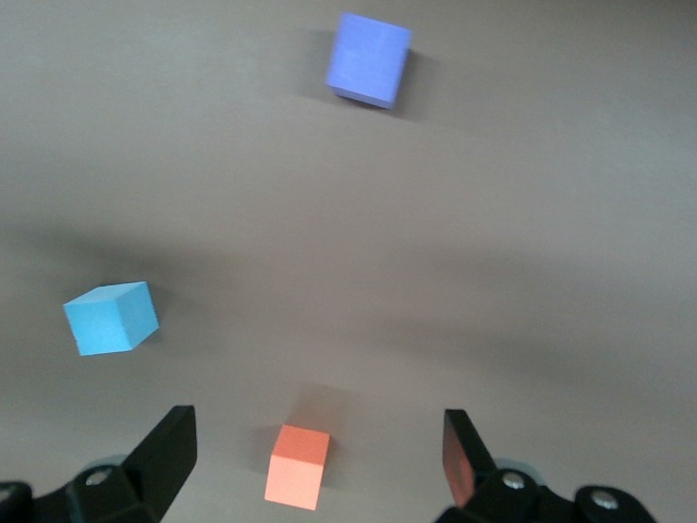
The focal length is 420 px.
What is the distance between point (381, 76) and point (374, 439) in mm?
411

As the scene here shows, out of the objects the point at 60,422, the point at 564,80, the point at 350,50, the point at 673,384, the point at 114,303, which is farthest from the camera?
the point at 60,422

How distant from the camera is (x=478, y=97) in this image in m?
0.414

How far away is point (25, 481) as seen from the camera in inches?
22.35

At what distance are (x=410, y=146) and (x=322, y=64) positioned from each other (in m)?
0.118

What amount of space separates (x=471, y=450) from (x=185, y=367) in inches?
18.30

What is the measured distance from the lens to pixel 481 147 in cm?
42.5

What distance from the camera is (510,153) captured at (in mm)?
425

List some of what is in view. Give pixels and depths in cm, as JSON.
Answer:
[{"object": "blue block", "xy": [109, 315], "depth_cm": 43.6}, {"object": "orange block", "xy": [297, 465], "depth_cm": 47.3}]

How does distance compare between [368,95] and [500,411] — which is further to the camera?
[500,411]

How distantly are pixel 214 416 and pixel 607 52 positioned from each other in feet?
1.926

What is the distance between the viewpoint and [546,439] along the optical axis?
50.4cm

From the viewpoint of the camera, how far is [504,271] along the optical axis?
0.456 meters

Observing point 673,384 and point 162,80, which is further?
point 673,384

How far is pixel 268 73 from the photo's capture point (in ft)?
1.380

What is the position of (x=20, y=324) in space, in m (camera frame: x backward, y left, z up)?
(-0.510, 0.405, -0.075)

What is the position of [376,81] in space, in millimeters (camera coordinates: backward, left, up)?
(-359, -21, 155)

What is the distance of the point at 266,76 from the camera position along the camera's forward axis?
0.422m
